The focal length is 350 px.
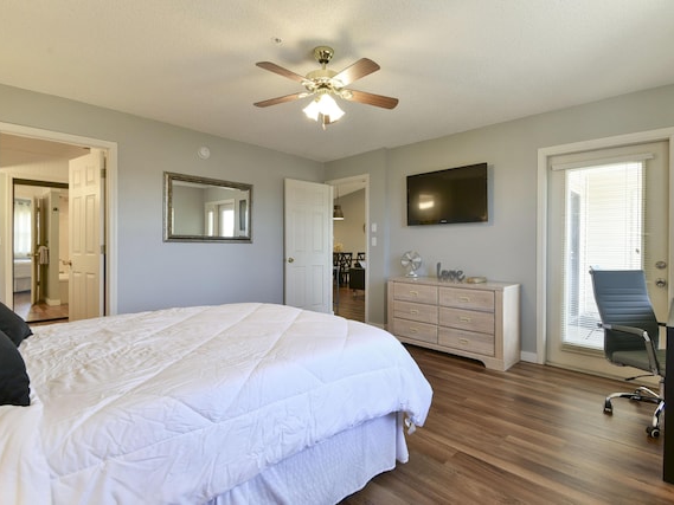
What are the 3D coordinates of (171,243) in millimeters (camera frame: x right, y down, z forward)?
(-1766, -102, 3832)

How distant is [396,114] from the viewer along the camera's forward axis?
3.37 metres

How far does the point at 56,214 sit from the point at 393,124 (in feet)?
20.8

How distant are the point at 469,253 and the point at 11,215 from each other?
6498 millimetres

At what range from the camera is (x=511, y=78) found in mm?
2606

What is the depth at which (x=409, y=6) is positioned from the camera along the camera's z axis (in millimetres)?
1857

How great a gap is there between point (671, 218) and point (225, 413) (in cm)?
342

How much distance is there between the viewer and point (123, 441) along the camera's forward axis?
0.98 m

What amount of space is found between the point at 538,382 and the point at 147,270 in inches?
151

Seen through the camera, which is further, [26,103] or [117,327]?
[26,103]

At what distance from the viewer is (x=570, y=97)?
2909 millimetres

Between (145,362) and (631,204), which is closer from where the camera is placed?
(145,362)

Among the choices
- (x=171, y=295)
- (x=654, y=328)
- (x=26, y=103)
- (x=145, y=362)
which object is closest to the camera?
(x=145, y=362)

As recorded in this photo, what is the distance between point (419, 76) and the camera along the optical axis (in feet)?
8.54

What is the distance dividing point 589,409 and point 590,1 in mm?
2550

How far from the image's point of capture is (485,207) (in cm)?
363

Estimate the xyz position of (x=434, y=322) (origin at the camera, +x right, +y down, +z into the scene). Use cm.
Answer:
(103, 74, 364)

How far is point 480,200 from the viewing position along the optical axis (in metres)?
3.66

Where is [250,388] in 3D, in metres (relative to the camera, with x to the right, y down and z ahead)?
(-0.30, 0.47, 1.22)

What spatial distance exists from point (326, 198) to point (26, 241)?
730 cm

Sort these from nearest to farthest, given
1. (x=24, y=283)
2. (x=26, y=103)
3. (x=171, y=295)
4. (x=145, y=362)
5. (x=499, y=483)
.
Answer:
1. (x=145, y=362)
2. (x=499, y=483)
3. (x=26, y=103)
4. (x=171, y=295)
5. (x=24, y=283)

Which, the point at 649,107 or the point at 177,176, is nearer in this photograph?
the point at 649,107

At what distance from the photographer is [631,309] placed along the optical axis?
2521 millimetres
